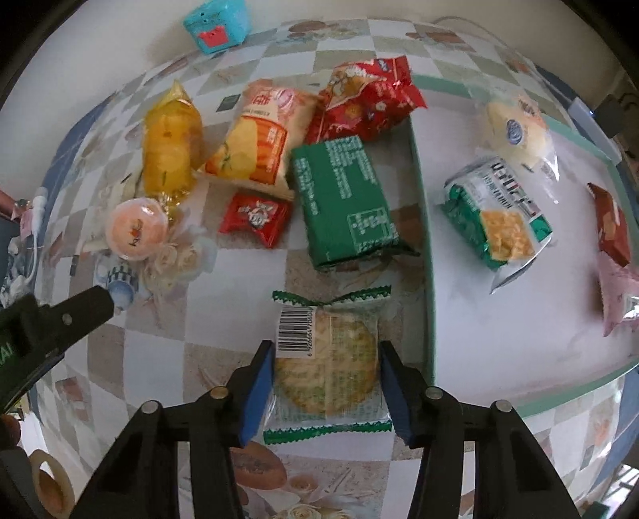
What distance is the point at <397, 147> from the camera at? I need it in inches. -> Depth: 5.8 inches.
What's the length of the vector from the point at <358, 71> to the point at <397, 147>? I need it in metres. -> Roughly 0.061 metres.
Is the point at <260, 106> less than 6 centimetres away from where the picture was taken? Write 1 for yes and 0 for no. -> 0
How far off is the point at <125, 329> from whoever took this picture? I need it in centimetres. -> Around 14.2 centimetres.
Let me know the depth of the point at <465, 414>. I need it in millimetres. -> 67 millimetres, roughly.
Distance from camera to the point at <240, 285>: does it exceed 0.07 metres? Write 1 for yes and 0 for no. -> 1
